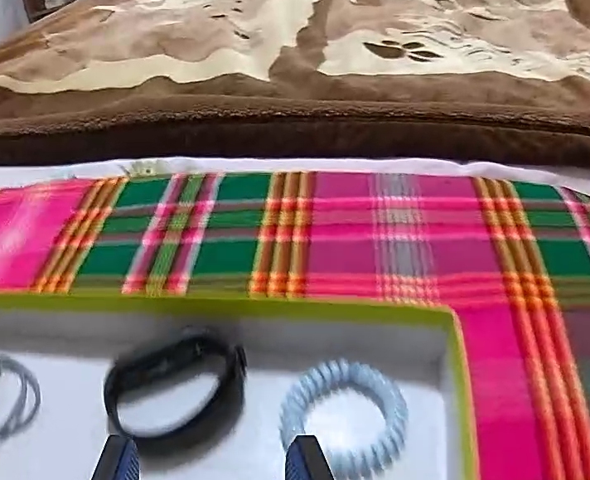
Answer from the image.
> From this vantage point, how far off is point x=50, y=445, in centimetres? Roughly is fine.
Approx. 20 centimetres
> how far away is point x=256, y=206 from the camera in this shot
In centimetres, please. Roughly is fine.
Approx. 34 centimetres
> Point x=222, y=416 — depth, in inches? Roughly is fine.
Approx. 8 inches
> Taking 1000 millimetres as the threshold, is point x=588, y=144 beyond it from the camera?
Nope
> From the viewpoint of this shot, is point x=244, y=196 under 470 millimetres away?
Yep
